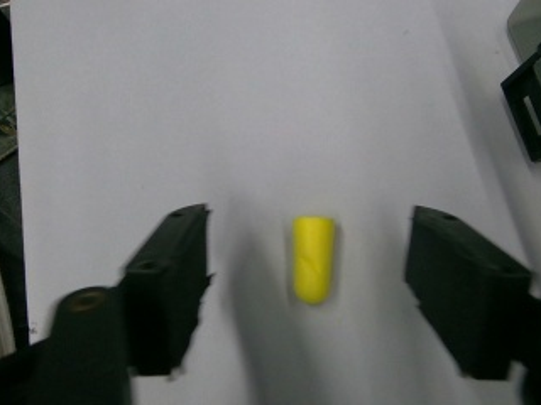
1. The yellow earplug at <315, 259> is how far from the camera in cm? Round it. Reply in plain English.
Looks like 11cm.
